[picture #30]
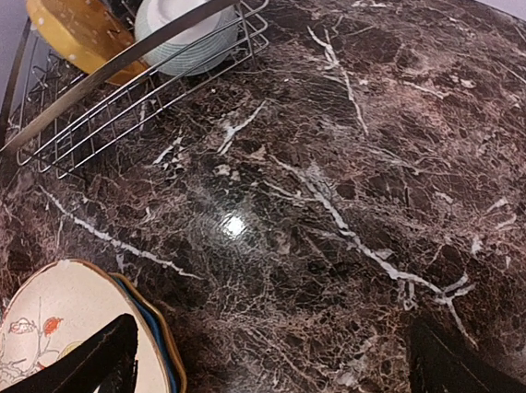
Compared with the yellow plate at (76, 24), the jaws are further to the right in the image.
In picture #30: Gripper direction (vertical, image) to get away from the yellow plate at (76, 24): down.
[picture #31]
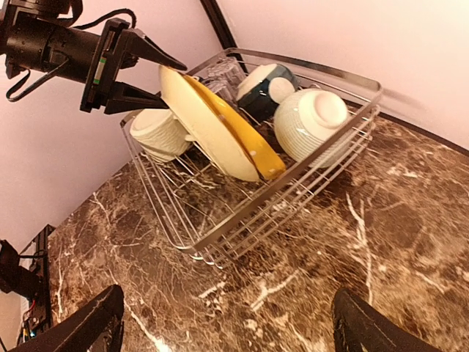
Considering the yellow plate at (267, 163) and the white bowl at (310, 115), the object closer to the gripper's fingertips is the yellow plate.
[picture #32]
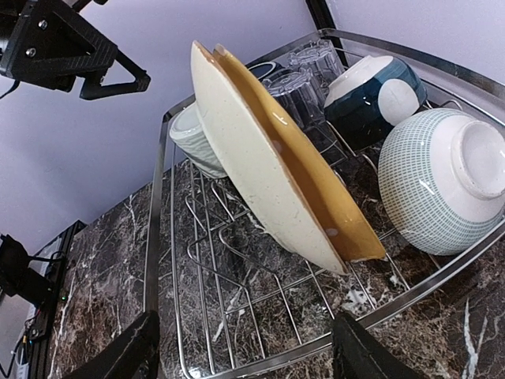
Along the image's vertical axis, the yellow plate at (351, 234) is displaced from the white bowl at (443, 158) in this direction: down.
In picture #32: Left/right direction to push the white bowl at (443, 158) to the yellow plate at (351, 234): left.
